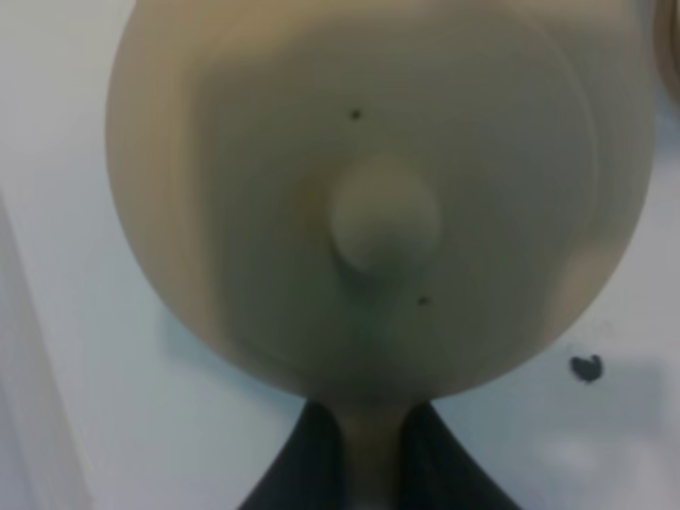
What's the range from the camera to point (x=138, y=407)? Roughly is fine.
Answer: 31 cm
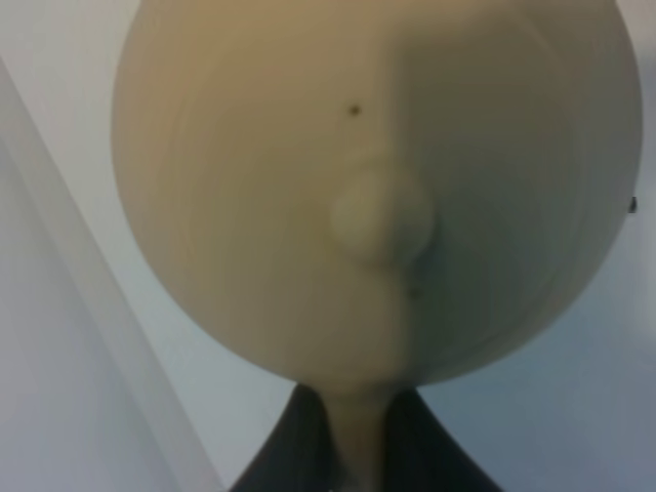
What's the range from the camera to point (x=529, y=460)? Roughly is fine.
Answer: 25 cm
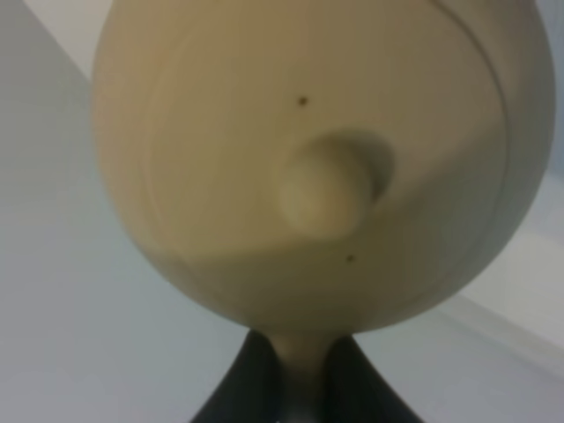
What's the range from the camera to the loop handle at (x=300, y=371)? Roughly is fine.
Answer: 10 cm
